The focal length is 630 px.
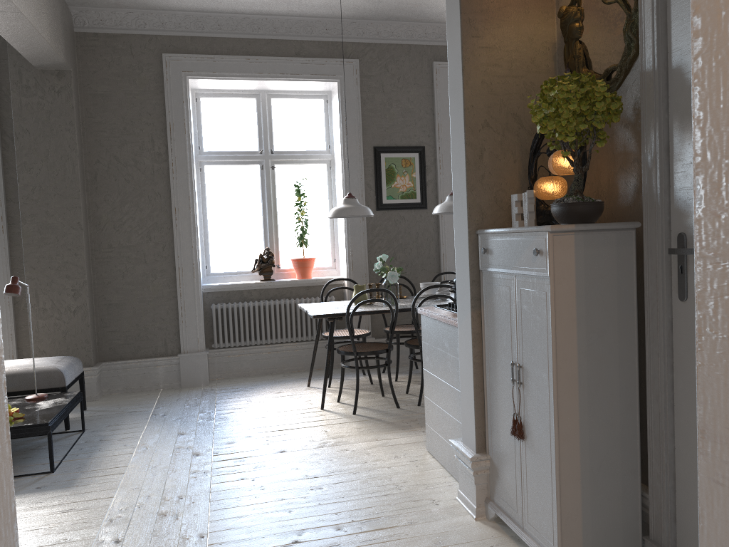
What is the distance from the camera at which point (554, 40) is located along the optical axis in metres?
2.84

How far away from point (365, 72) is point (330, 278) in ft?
6.62

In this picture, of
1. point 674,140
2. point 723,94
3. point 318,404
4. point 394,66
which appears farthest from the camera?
point 394,66

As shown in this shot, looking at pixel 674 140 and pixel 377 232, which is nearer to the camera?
pixel 674 140

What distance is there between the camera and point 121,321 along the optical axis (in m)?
5.58

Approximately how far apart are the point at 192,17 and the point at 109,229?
6.56 feet

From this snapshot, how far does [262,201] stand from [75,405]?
270cm

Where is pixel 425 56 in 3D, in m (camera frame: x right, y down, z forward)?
(0.33, -2.13, 6.18)

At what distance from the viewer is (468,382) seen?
2874 millimetres

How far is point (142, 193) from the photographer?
5576 millimetres

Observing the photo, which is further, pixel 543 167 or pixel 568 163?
pixel 543 167

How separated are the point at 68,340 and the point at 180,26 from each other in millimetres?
2882

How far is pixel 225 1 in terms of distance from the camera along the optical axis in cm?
528

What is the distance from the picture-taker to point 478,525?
109 inches

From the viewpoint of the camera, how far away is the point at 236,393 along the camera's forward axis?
539 centimetres

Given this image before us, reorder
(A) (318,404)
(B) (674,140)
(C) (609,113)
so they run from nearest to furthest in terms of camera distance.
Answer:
(B) (674,140) → (C) (609,113) → (A) (318,404)

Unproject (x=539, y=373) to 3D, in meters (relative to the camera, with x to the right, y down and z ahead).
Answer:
(0.54, 0.36, 2.30)

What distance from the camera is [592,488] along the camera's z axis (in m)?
2.25

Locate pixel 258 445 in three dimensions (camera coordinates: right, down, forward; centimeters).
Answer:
(-84, 109, 398)

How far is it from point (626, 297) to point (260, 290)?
4.38m

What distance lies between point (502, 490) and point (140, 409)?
3369 mm

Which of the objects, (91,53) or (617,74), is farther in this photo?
(91,53)

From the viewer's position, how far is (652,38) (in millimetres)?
2138
